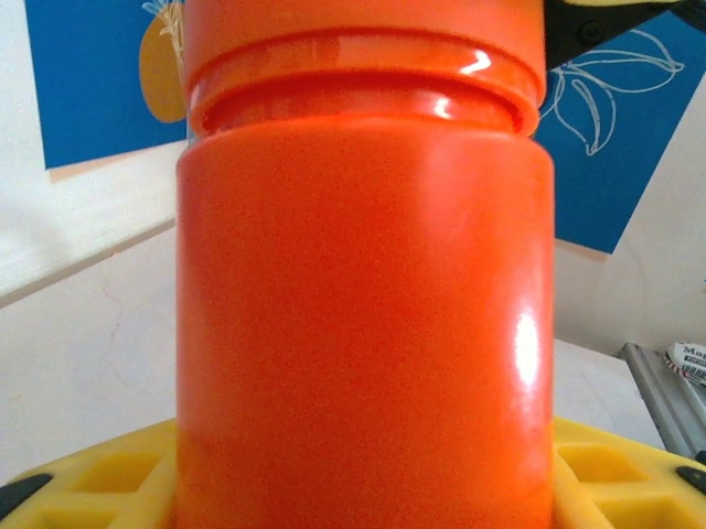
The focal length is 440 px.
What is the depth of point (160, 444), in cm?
7.1
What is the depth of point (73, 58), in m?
0.464
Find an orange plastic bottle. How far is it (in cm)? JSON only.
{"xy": [366, 201], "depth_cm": 4.9}
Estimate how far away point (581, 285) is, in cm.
64.0
